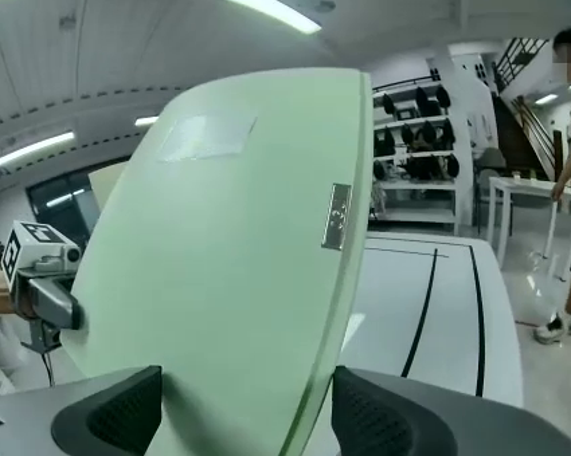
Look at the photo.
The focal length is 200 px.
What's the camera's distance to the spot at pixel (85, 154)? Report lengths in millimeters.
Roughly 2984 millimeters.
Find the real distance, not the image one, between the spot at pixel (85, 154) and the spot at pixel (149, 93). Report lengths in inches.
Roughly 84.8 inches.
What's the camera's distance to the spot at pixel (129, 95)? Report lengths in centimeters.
Roughly 225.5 centimeters.
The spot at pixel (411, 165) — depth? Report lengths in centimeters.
Roughly 260.9 centimeters.
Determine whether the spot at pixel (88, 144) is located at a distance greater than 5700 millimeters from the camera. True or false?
False.
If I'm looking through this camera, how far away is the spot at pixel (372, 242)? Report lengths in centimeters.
Roughly 51.9 centimeters.
